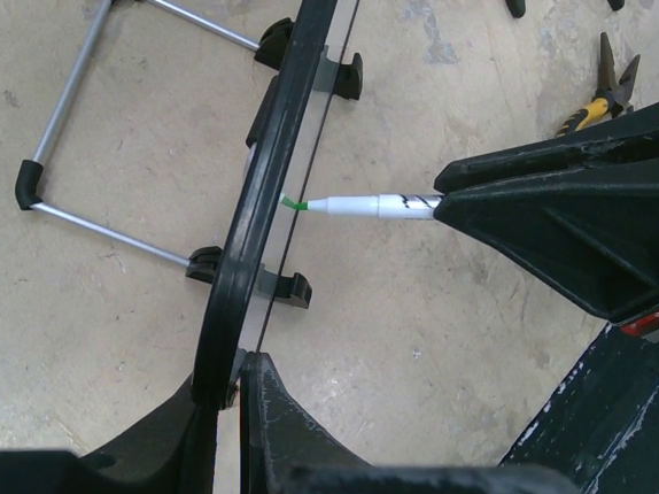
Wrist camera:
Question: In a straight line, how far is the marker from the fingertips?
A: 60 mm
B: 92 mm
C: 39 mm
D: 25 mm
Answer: B

